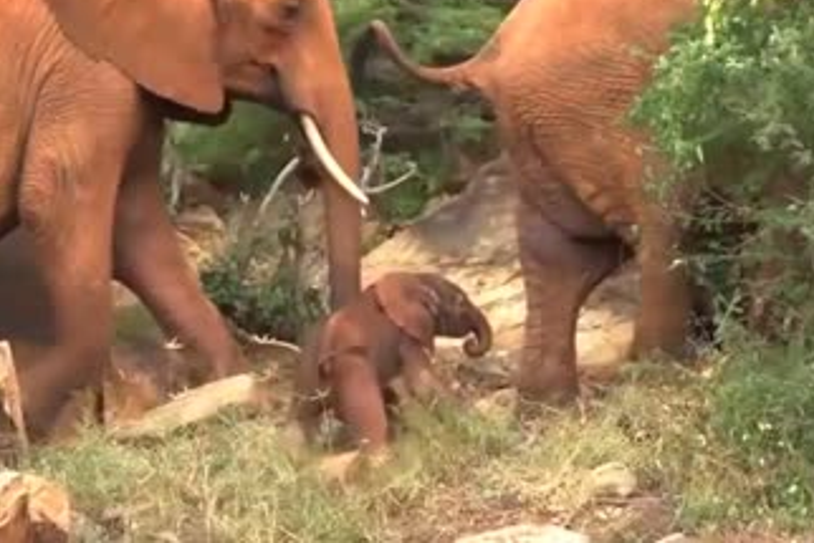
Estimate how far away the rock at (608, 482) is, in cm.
1639.1
